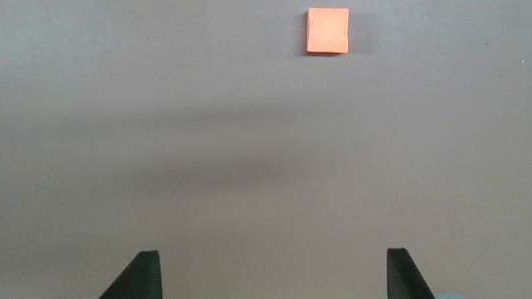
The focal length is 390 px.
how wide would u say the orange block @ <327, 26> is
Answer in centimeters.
It measures about 5.8 cm.
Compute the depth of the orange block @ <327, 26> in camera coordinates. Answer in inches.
About 22.2 in from the camera.
